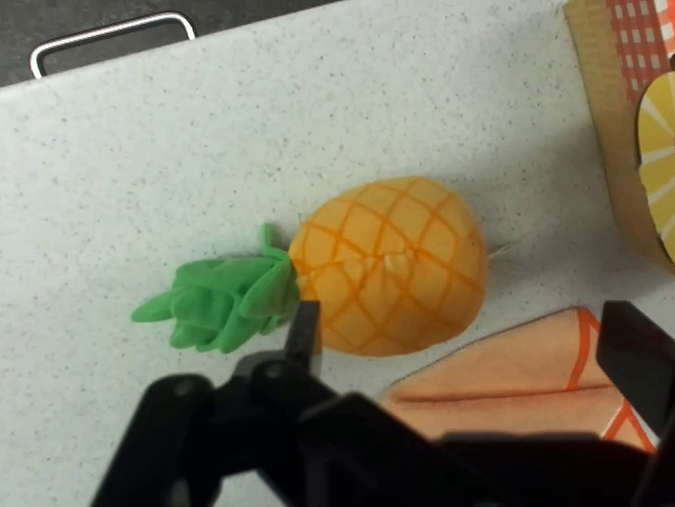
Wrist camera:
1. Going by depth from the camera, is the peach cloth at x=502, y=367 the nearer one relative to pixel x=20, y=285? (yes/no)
no
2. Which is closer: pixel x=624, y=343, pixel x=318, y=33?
pixel x=624, y=343
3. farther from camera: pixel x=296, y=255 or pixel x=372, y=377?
pixel x=372, y=377
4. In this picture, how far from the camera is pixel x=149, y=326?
28.1 cm
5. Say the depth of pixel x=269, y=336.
29.4 cm
